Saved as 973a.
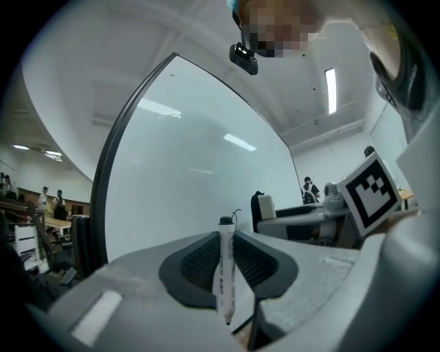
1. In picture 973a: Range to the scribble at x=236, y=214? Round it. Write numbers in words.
twenty-two centimetres
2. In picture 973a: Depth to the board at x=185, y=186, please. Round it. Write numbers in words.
sixteen centimetres
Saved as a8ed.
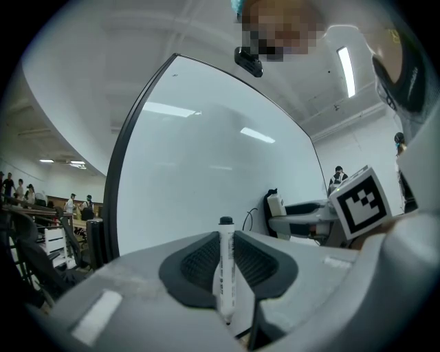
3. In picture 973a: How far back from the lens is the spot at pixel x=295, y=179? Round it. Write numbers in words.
seventy-nine centimetres
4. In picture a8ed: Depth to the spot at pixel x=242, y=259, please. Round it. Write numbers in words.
eight centimetres
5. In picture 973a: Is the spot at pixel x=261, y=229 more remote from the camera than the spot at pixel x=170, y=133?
nope
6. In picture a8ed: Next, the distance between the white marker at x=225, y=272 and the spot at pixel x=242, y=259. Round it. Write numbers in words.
three centimetres
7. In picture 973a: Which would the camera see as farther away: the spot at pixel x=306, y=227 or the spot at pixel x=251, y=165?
the spot at pixel x=251, y=165
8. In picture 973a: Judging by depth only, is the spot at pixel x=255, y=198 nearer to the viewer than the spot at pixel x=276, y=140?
yep
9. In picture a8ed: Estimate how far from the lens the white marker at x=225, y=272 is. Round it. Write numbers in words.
nine centimetres
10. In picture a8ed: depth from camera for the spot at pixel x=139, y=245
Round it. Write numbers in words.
ten centimetres
